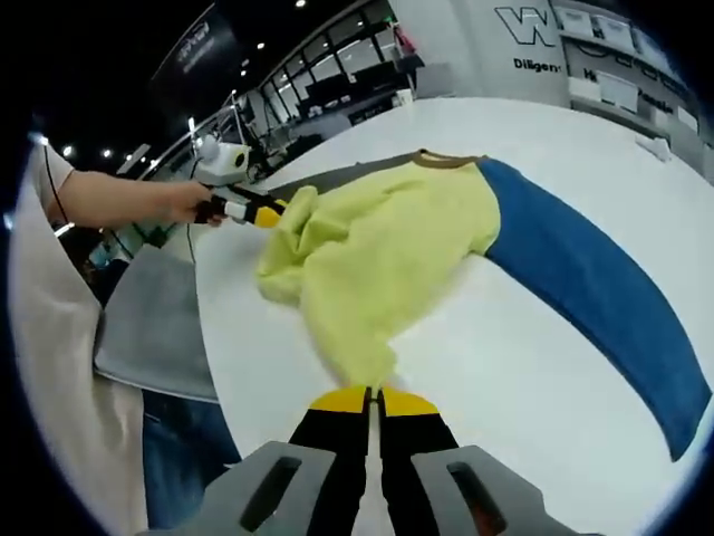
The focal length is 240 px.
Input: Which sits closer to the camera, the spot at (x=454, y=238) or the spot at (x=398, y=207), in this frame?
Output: Of the spot at (x=454, y=238) and the spot at (x=398, y=207), nearest the camera position is the spot at (x=454, y=238).
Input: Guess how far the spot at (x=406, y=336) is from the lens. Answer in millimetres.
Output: Measured from the camera, the spot at (x=406, y=336) is 183 mm away.
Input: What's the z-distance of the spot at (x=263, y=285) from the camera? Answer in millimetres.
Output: The camera's distance to the spot at (x=263, y=285) comes out to 276 mm.
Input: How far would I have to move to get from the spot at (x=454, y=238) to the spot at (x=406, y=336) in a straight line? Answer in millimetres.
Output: The 3D distance between the spot at (x=454, y=238) and the spot at (x=406, y=336) comes to 106 mm.
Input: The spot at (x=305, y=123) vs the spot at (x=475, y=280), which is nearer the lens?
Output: For the spot at (x=305, y=123) versus the spot at (x=475, y=280), closer to the camera is the spot at (x=475, y=280).
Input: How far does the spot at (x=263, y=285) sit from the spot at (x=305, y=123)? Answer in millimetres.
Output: Going straight from the spot at (x=305, y=123) to the spot at (x=263, y=285) covers 2827 mm.
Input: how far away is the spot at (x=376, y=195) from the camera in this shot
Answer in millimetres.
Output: Relative to the camera, the spot at (x=376, y=195) sits at a depth of 313 mm.
